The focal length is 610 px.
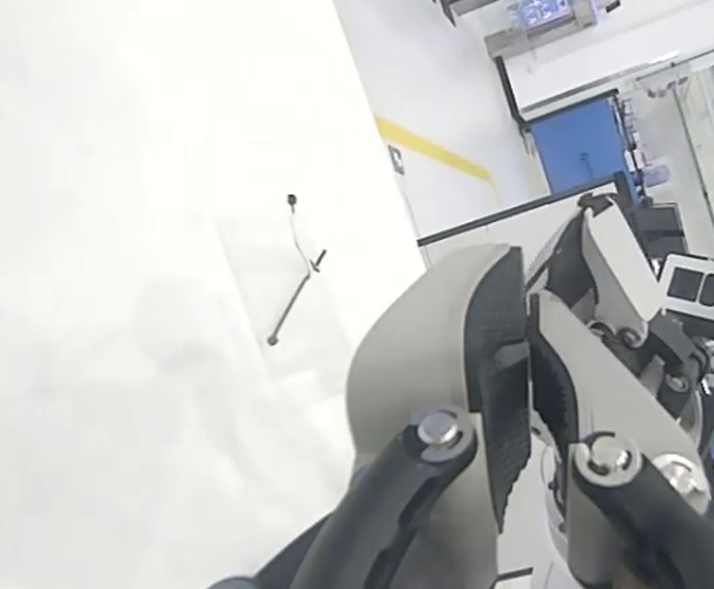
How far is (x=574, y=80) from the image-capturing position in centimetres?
302.6

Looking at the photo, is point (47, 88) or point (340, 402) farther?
point (340, 402)

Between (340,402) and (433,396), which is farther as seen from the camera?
(340,402)

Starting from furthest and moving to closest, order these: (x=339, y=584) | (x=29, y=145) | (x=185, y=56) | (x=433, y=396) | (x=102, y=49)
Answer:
(x=185, y=56)
(x=102, y=49)
(x=29, y=145)
(x=433, y=396)
(x=339, y=584)

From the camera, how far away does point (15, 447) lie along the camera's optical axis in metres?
0.244

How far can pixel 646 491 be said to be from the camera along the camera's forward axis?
0.075 m

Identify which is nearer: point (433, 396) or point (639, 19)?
point (433, 396)

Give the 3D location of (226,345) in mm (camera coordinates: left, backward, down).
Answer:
(58, -342, 26)

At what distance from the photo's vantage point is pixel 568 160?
3.342 m

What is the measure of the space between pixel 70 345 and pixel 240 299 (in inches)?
4.06

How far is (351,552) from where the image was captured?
0.077 metres

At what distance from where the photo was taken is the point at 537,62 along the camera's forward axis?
308.0 cm

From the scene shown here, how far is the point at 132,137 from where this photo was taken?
0.327 metres

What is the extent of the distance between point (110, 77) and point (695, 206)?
14.304 feet

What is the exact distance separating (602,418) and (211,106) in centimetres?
34.4

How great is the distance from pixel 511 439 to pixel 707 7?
11.345 feet

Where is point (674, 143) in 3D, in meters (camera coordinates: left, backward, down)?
(-2.243, -3.810, -1.067)

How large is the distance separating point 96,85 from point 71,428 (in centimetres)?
15.4

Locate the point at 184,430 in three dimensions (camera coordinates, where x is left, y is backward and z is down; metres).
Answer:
(0.069, -0.306, 0.060)

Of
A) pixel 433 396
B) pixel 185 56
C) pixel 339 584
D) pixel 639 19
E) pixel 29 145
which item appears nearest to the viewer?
pixel 339 584

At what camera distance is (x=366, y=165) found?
0.532 meters

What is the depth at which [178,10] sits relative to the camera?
1.262ft
